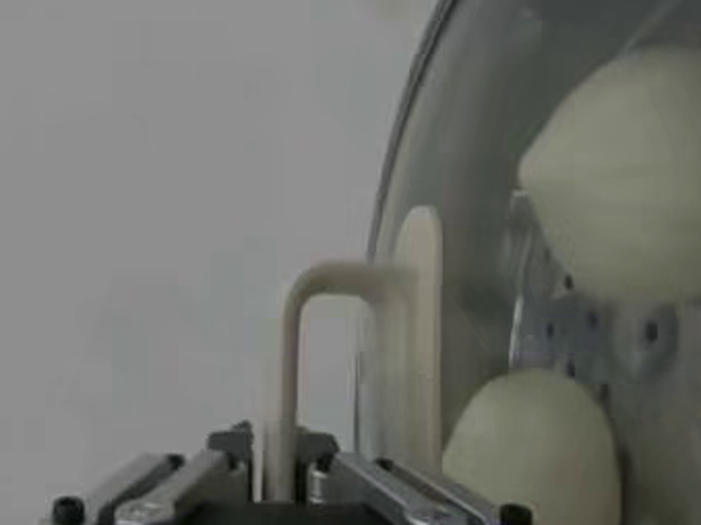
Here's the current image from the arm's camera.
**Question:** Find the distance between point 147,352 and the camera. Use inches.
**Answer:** Roughly 18.7 inches from the viewpoint.

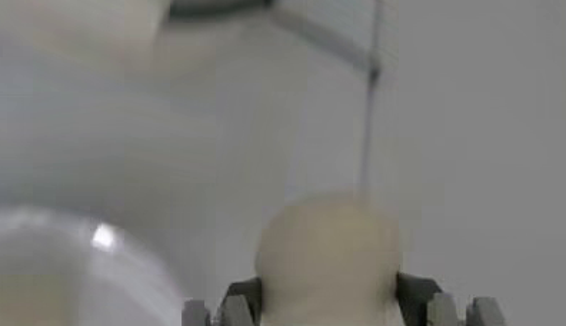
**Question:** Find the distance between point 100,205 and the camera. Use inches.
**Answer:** Roughly 16.5 inches from the viewpoint.

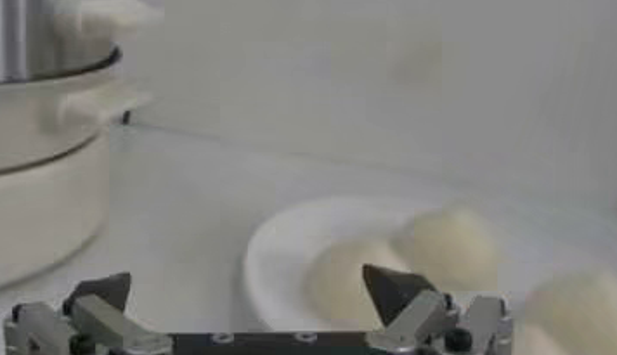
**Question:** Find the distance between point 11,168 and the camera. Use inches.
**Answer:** Roughly 12.6 inches from the viewpoint.

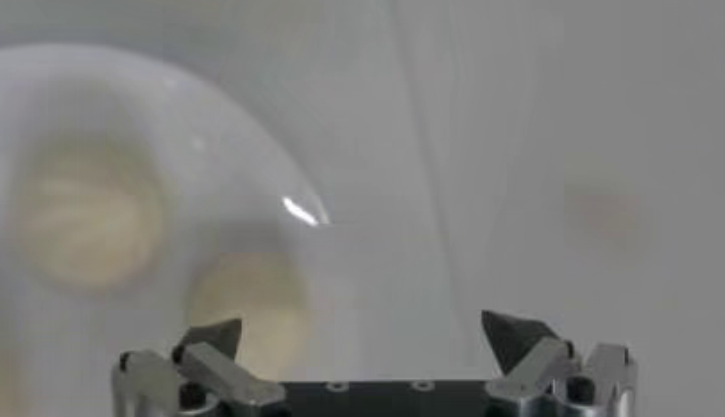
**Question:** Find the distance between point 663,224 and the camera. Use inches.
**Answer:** Roughly 16.8 inches from the viewpoint.

